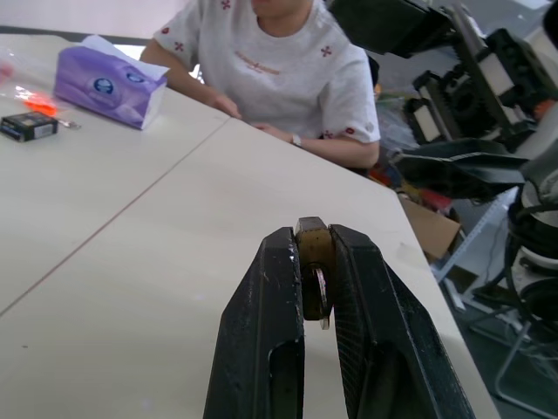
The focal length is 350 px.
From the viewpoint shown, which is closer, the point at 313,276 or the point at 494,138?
the point at 313,276

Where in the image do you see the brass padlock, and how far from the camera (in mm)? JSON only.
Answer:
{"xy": [315, 266], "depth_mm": 88}

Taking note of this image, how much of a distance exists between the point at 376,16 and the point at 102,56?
41.2cm

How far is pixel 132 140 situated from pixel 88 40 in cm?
16.2

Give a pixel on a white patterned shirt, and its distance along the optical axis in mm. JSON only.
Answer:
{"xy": [279, 69], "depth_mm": 832}

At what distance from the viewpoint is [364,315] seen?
63 millimetres

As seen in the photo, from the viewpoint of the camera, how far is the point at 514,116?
0.14 m

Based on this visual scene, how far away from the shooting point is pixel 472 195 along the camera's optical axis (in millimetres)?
144

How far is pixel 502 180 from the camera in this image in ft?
0.46

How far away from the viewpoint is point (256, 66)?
0.83m

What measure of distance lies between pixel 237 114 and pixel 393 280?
786 mm

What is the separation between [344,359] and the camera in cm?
7.2

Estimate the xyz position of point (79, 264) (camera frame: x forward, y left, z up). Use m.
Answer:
(0.249, 0.146, -0.038)

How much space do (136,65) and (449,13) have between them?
0.44 m

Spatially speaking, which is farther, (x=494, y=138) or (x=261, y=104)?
(x=261, y=104)

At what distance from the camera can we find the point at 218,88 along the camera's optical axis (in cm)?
87.3

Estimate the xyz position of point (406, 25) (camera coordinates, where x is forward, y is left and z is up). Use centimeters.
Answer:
(15.5, -5.8, 8.6)

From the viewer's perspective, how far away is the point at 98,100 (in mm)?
445

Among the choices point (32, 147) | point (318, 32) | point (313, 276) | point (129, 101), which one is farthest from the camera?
point (318, 32)
